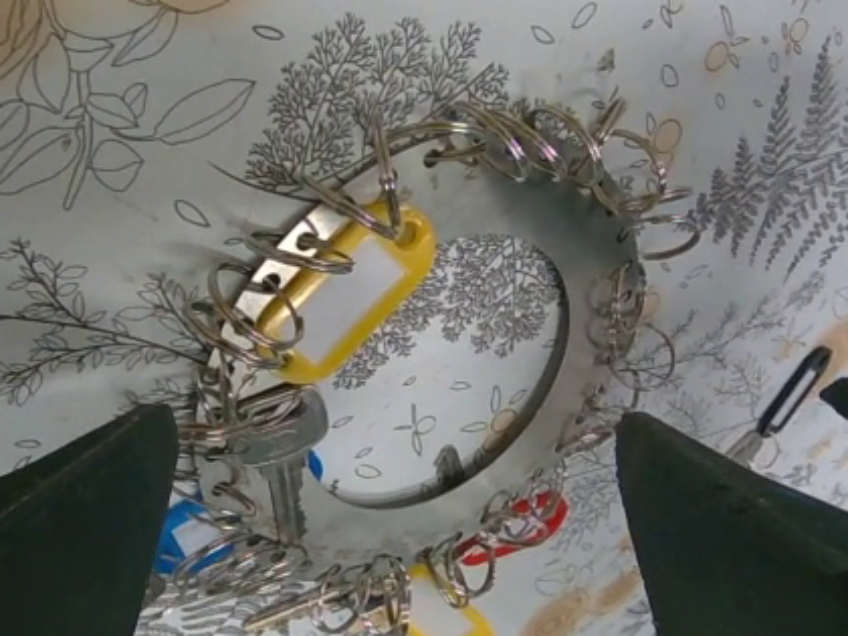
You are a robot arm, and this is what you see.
<question>Which of the red tag at x=471, y=554 or the yellow-tagged key at x=342, y=307 would a ball rolled straight from the camera at constant speed take longer to hit, if aimed at each in turn?
[A] the red tag [B] the yellow-tagged key</question>
<answer>A</answer>
<question>Would a block dropped immediately to the image-right of the yellow-tagged key at x=342, y=307 crowd the space between the yellow-tagged key at x=342, y=307 and the red tag at x=471, y=554?
[A] no [B] yes</question>
<answer>B</answer>
<question>With two side-by-side cameras at this spot, which would have the smaller pixel offset between views: the yellow-tagged key at x=342, y=307 or the red tag at x=471, y=554?
[A] the red tag [B] the yellow-tagged key</question>
<answer>A</answer>
<question>If the yellow-tagged key at x=342, y=307 had been mistakenly moved to exactly where the red tag at x=471, y=554 is, which way would it need to go back in the image, left or right?
[A] right [B] left</question>
<answer>B</answer>
